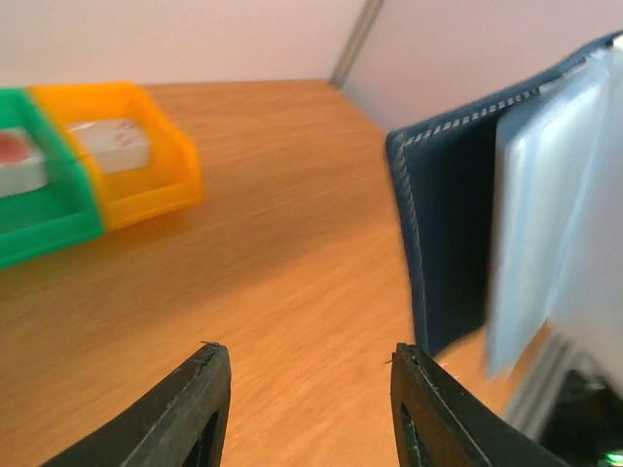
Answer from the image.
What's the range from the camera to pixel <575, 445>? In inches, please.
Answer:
Its depth is about 17.8 in.
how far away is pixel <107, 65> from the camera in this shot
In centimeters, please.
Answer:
Looks like 56.8 cm.
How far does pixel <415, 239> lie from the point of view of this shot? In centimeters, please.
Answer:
Around 11.8 cm.
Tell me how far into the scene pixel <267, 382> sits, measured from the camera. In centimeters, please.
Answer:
Roughly 37.4 cm from the viewpoint.
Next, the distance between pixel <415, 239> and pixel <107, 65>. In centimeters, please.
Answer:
That's roughly 61.5 cm.
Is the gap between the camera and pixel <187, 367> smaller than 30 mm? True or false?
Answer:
false
